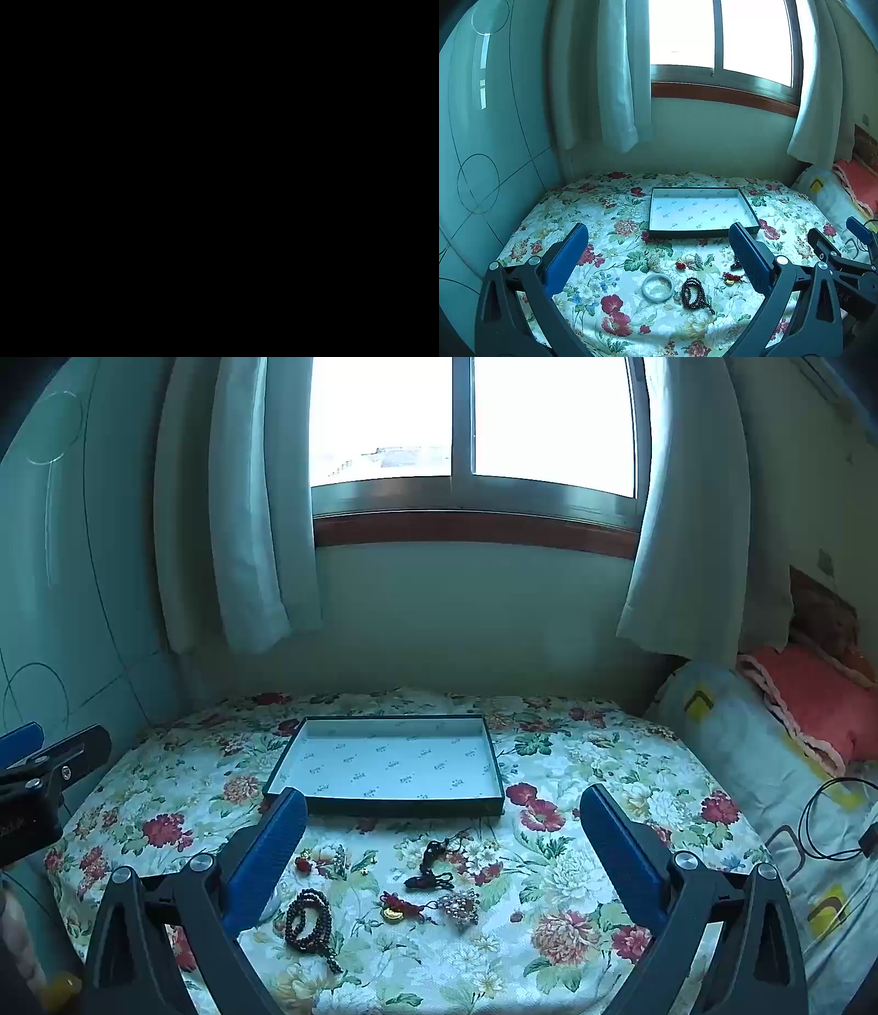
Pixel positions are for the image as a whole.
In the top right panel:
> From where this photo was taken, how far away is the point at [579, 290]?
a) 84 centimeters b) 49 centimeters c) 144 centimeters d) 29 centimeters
d
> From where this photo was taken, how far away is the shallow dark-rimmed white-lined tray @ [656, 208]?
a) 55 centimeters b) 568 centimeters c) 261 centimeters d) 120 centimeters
a
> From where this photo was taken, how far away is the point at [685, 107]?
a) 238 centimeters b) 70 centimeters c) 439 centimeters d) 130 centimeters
b
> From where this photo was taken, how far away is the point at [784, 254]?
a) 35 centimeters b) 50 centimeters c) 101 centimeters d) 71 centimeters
a
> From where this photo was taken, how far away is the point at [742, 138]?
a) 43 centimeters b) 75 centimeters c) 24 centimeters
b
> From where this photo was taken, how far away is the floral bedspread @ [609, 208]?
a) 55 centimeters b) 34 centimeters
a
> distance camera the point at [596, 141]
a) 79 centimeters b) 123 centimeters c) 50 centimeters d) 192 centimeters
a
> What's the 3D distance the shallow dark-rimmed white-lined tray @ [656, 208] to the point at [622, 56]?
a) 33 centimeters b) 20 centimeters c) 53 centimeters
c
